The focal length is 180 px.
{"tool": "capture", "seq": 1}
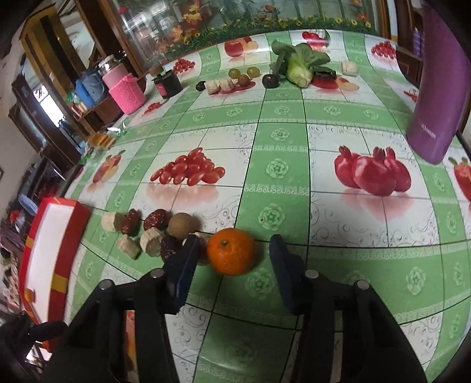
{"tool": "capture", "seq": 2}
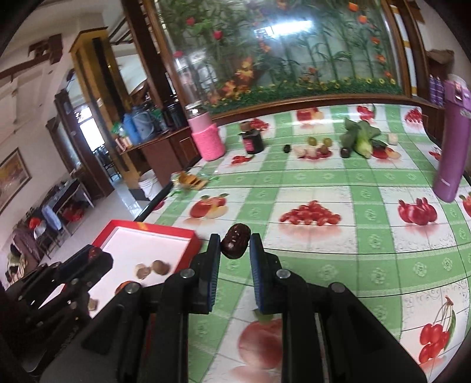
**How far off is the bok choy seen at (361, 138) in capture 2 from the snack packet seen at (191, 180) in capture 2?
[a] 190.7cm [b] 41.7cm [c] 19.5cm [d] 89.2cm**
b

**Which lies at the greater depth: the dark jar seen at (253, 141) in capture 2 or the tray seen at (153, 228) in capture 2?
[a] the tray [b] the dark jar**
b

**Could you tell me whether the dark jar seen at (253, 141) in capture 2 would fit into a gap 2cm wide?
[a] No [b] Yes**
a

